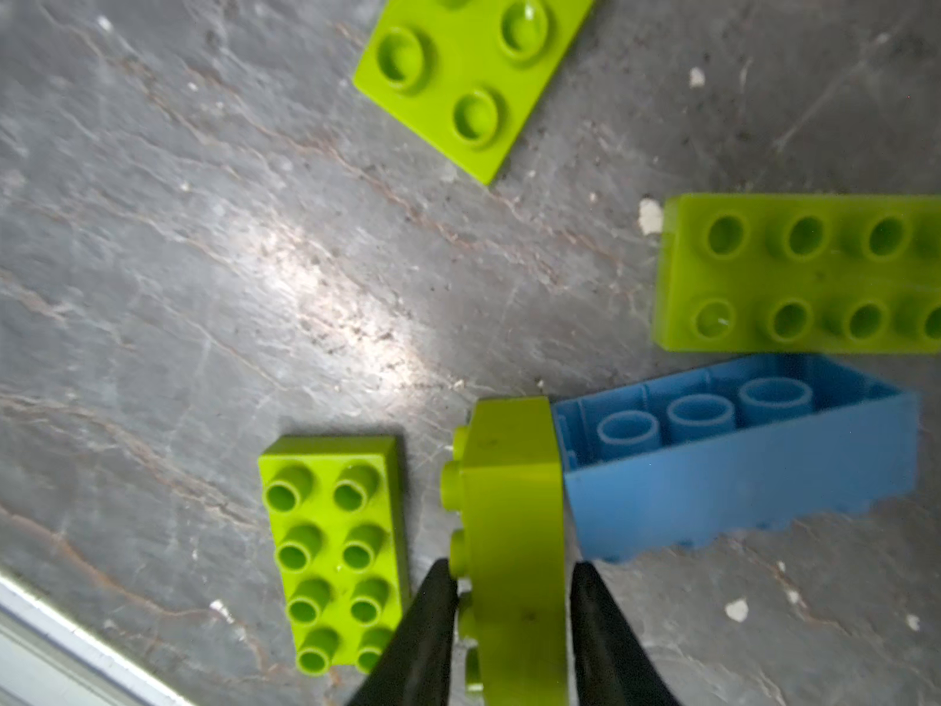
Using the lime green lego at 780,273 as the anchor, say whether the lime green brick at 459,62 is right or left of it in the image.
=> left
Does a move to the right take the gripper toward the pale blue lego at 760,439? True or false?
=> true
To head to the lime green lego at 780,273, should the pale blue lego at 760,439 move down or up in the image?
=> up
